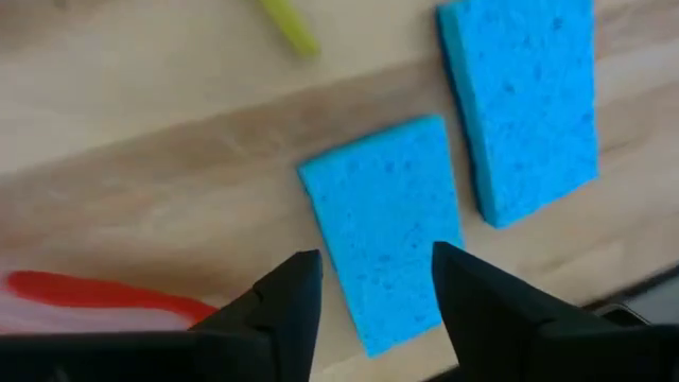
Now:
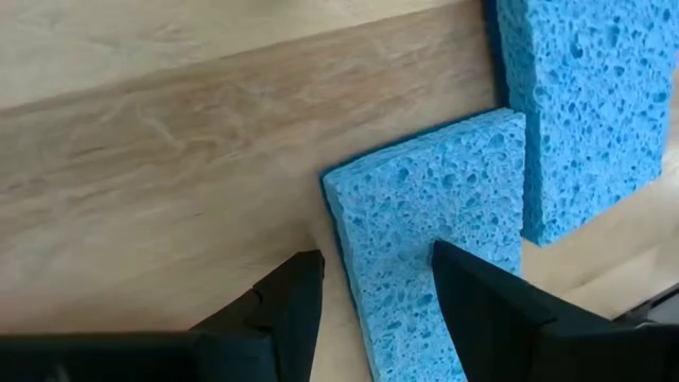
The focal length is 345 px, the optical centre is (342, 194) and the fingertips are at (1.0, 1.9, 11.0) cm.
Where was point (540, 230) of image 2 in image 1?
[495, 216]
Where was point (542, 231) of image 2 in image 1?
[497, 217]
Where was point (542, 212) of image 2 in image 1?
[491, 200]
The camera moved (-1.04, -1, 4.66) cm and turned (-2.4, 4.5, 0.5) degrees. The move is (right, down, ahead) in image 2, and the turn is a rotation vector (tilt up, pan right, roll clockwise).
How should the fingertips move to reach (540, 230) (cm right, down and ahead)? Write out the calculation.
In image 1: (495, 216)
Lens distortion: small
With the camera's turn undone = (495, 216) rotated by (2.4, -4.5, -0.5) degrees = (463, 200)
Parallax in x = 463 − 540 = -77 px
Pixels from centre = 463 − 342 = 121 px
Depth = (focal length × move right − pixels from centre × move ahead) / parallax = (345 × (-1.04) − 121 × 4.66) / (-77) = (-358.8 − 563.86) / (-77) = -922.66 / (-77) = 12.0 cm
Right of the camera = (x − centre x) × depth / focal length = (540 − 342) × 12.0 / 345 = 6.9 cm
Down from the camera = (y − centre y) × depth / focal length = (230 − 194) × 12.0 / 345 = 1.3 cm
From the fingertips = (right, down, depth) − fingertips = (6.9, 1.3, 12.0) − (1.0, 1.9, 11.0) = (5.9, -0.6, 1.0) cm
Between the fingers? no
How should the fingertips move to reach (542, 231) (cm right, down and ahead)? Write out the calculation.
In image 1: (497, 217)
Lens distortion: small
With the camera's turn undone = (497, 217) rotated by (2.4, -4.5, -0.5) degrees = (465, 201)
Parallax in x = 465 − 542 = -77 px
Pixels from centre = 465 − 342 = 123 px
Depth = (focal length × move right − pixels from centre × move ahead) / parallax = (345 × (-1.04) − 123 × 4.66) / (-77) = (-358.8 − 573.18) / (-77) = -931.98 / (-77) = 12.1 cm
Right of the camera = (x − centre x) × depth / focal length = (542 − 342) × 12.1 / 345 = 7.0 cm
Down from the camera = (y − centre y) × depth / focal length = (231 − 194) × 12.1 / 345 = 1.3 cm
From the fingertips = (right, down, depth) − fingertips = (7.0, 1.3, 12.1) − (1.0, 1.9, 11.0) = (6.0, -0.6, 1.1) cm
Between the fingers? no
